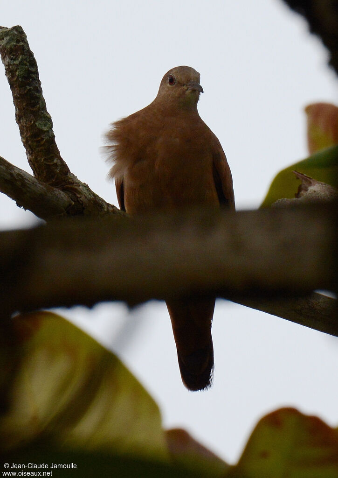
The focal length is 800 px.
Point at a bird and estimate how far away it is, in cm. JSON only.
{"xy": [174, 183], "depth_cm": 40.5}
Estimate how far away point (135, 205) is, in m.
0.412
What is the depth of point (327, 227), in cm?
19.1
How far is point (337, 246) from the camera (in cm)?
19.0
